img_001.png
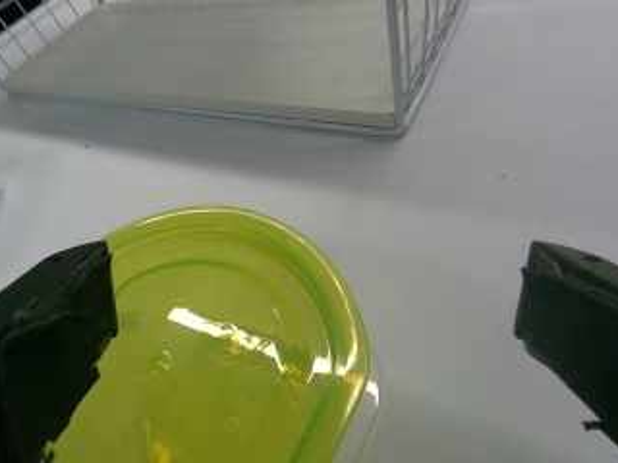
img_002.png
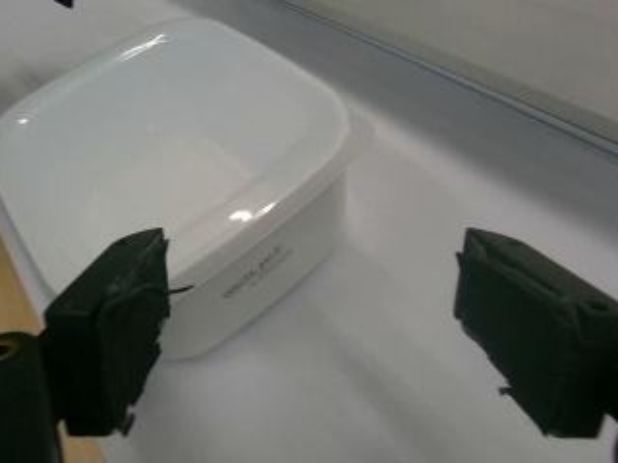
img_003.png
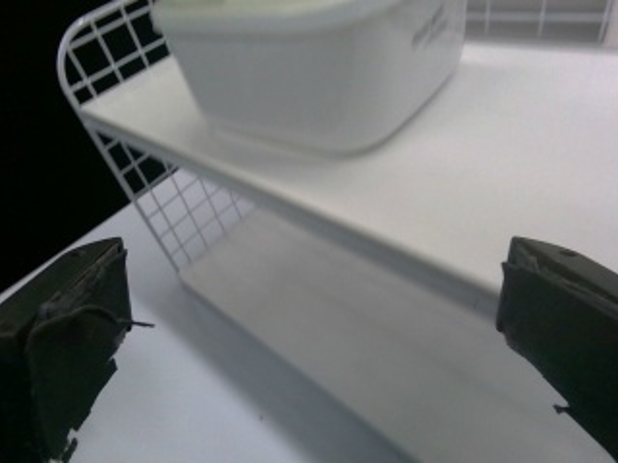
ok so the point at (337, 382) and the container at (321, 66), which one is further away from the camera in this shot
The point at (337, 382).
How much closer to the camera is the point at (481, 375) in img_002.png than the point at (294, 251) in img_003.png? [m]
0.257 m.
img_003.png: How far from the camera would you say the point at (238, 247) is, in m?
0.433 m.
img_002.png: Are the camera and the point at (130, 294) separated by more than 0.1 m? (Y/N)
N.
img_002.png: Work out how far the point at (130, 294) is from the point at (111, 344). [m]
0.010 m.
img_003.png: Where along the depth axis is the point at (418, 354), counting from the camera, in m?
0.310 m.
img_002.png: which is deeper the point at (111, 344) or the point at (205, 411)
The point at (205, 411).
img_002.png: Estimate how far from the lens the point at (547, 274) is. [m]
0.075 m.
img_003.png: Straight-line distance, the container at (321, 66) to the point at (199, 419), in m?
0.285 m.
